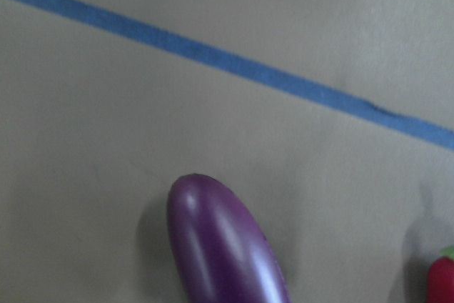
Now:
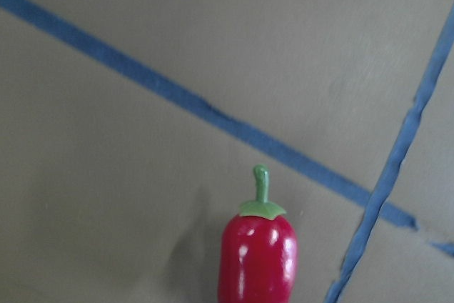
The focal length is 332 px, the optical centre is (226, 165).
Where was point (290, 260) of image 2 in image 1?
out of view
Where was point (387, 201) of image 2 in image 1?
out of view
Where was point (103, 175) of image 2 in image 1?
[285, 192]
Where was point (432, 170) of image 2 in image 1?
out of view
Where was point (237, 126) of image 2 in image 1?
[401, 122]
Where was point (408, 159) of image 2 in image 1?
out of view
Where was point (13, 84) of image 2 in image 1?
[190, 121]
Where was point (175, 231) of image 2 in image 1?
[360, 234]
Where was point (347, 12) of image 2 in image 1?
out of view
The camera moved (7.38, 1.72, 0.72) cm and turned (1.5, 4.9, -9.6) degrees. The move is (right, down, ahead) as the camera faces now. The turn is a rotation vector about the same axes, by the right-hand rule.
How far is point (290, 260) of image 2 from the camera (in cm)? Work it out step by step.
Match in image 1: out of view, so can't triangulate
Depth by eye ≈ 13.7 cm
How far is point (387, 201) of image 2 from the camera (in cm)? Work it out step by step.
Match in image 1: out of view, so can't triangulate
Depth by eye ≈ 18.9 cm
